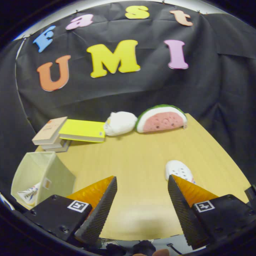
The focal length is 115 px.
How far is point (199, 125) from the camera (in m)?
0.642
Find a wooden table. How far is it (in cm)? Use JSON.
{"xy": [134, 156], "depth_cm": 49.6}
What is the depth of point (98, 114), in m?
0.826
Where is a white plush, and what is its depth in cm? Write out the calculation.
Position in the image: (120, 122)
Endpoints: (104, 125), (136, 121)
Span in the image = sqrt((136 - 104)^2 + (125 - 121)^2) = 32 px
Real span: about 17.9 cm
Distance = focal length * real span / span in the image = 115 * 17.9 / 32 = 64.3 cm
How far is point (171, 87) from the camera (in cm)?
80.2
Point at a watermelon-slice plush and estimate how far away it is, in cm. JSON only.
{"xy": [161, 119], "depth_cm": 61.1}
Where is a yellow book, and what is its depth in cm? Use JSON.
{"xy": [82, 131], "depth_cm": 56.1}
